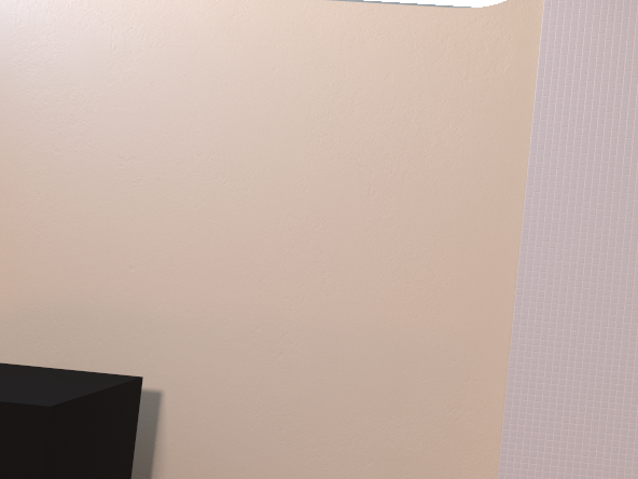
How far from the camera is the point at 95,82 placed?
2.93m

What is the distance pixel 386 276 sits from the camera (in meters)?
2.84

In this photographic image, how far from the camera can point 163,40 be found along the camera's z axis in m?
2.94

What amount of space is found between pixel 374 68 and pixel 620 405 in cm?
122

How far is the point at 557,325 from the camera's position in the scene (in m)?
2.81

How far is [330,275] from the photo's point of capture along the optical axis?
9.32ft

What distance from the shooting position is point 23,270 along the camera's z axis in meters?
2.87

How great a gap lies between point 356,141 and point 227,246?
50 centimetres

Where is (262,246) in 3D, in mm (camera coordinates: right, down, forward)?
(-170, 21, 2854)

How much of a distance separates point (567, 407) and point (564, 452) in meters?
0.13

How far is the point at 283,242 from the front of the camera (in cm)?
285

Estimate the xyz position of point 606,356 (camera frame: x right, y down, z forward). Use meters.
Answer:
(0.83, 0.34, 2.80)

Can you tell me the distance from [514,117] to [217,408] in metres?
1.23

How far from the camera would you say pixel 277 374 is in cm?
282

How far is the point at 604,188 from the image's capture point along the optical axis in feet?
9.31

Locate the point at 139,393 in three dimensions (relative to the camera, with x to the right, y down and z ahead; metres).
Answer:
(-0.48, 0.41, 2.50)

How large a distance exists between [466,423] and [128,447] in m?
0.99

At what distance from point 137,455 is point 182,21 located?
1332 millimetres
